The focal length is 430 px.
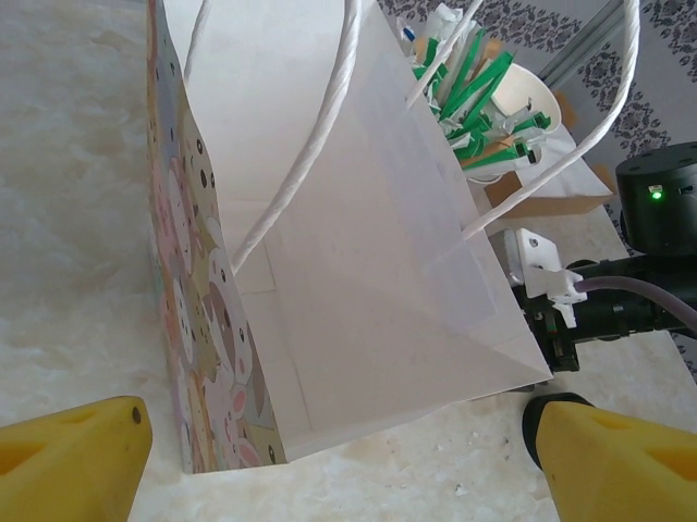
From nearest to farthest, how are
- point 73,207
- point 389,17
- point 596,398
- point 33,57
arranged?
1. point 73,207
2. point 33,57
3. point 596,398
4. point 389,17

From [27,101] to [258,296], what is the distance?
0.961ft

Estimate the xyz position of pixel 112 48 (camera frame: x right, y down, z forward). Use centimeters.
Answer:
(-25.6, -24.3, 47.5)

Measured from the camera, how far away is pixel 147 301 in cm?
37.6

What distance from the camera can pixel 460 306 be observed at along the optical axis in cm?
19.7

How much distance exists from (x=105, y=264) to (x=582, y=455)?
392 millimetres

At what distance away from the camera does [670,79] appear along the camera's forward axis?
691 mm

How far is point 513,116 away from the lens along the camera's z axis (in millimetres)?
357

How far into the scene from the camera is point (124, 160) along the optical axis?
1.393 feet

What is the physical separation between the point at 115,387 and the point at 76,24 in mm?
404

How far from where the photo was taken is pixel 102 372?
0.341 m

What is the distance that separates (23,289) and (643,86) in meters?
0.925

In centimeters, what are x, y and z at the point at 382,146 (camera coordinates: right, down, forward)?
(2.3, -6.4, 23.2)

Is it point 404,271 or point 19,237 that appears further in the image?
point 19,237

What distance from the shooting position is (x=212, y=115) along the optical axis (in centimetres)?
27.3

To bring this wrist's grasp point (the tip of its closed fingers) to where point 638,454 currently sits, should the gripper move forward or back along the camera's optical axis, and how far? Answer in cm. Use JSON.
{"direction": "back", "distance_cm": 2.6}

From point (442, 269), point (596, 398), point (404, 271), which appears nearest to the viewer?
point (442, 269)

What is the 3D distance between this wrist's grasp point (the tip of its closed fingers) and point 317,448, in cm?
30.7

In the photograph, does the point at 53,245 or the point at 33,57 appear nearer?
the point at 53,245

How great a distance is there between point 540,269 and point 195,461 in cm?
25.7

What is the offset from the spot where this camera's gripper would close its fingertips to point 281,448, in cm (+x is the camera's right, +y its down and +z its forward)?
(-1.6, 1.4, 1.8)

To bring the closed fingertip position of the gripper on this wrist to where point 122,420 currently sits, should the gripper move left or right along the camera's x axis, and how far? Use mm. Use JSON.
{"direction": "left", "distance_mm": 44}

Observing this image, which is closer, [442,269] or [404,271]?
[442,269]

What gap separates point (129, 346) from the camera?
35.6 cm

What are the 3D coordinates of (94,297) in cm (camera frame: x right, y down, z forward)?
(-21.0, 2.8, 36.2)

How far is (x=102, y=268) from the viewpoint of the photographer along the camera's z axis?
37.5 centimetres

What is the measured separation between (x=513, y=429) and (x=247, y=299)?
321 mm
